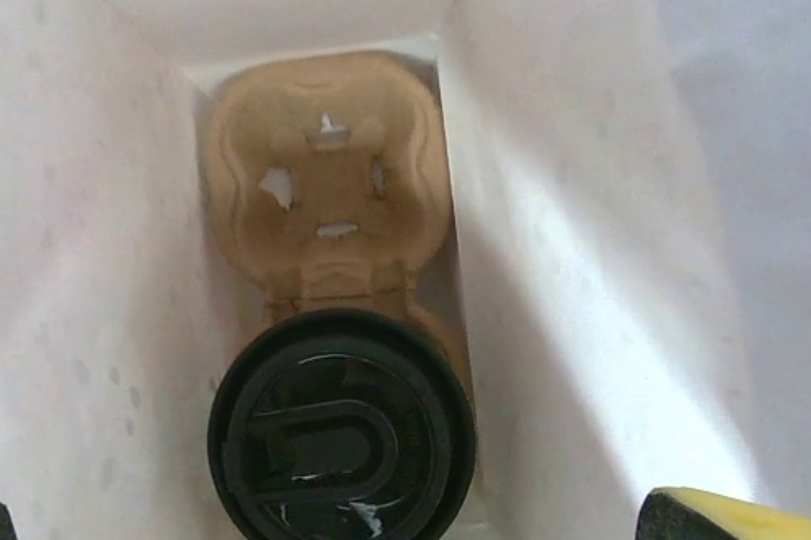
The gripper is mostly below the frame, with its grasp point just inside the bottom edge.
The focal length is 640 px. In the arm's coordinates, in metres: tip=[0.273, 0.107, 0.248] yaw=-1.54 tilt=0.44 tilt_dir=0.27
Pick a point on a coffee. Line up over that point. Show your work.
Coffee: at (340, 444)
Going straight down, the gripper lands at: (362, 386)
Error right in the picture ≈ -0.008 m
Error up in the picture ≈ -0.019 m
Picture right, in the arm's axes = (cos(yaw), sin(yaw)) = (cos(-1.54), sin(-1.54)) = (0.031, -1.000)
Picture up, in the arm's axes = (-sin(yaw), cos(yaw)) = (1.000, 0.031)
Move = error right · picture right + error up · picture up = -0.008 · (0.031, -1.000) + (-0.019) · (1.000, 0.031) = (-0.019, 0.007) m
Target = tip + move = (0.273, 0.107) + (-0.019, 0.007) = (0.254, 0.114) m
Distance to move = √((-0.019)² + 0.007²) = 0.02025 m
Lined up before the move (within 0.02 m)? 0.02025 ≥ 0.02, so no
